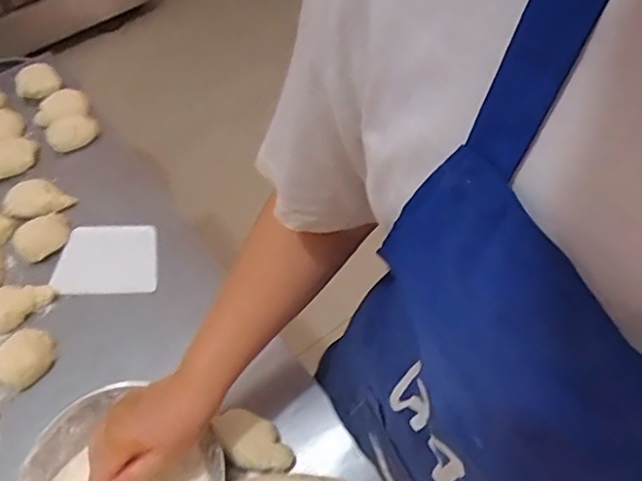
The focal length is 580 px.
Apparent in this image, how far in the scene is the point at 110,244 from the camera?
72.0cm

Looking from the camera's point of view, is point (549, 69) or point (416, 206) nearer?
point (549, 69)

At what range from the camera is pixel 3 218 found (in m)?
0.73

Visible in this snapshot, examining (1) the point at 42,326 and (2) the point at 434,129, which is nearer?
(2) the point at 434,129

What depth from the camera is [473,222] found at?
0.25m

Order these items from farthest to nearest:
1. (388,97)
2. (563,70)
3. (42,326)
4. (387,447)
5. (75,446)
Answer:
(42,326), (75,446), (387,447), (388,97), (563,70)

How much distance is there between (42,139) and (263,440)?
0.54 meters

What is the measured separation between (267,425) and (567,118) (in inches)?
18.51

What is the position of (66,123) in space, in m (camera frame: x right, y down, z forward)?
(-0.357, -0.165, 0.808)

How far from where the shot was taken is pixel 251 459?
573 mm

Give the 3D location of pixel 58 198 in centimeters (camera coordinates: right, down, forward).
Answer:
(-34.1, -5.5, 74.9)

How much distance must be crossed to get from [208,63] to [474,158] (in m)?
1.92

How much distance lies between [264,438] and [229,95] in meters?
1.70

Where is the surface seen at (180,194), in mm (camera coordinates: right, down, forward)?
(-459, -151, 1893)

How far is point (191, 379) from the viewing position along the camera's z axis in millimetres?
515

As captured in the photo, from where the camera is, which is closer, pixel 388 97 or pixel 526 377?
pixel 526 377

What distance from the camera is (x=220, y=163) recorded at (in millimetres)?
2034

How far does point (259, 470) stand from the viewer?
57.3 centimetres

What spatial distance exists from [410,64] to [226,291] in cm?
32.5

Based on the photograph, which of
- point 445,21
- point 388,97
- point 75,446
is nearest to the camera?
point 445,21

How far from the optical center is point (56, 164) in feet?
2.53

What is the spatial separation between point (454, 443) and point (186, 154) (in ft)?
5.71

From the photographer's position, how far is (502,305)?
242mm
